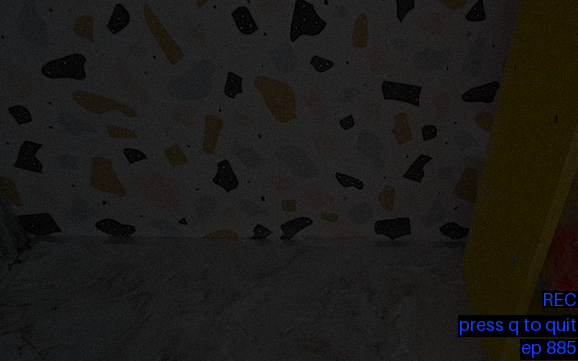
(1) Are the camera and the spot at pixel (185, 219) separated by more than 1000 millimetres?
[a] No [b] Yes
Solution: [a] No
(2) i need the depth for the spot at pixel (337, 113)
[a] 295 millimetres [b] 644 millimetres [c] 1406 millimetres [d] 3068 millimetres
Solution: [b] 644 millimetres
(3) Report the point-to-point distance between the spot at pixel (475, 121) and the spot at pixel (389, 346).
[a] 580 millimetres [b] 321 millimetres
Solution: [b] 321 millimetres
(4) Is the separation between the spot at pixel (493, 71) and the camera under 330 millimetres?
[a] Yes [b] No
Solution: [b] No
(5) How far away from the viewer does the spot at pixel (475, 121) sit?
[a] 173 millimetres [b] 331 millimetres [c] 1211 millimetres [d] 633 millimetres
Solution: [d] 633 millimetres
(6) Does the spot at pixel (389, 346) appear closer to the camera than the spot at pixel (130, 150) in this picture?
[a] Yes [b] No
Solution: [a] Yes
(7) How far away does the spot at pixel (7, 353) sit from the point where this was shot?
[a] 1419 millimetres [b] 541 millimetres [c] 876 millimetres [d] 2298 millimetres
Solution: [b] 541 millimetres
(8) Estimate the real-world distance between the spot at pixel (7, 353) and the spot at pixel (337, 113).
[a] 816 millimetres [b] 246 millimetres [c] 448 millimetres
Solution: [c] 448 millimetres
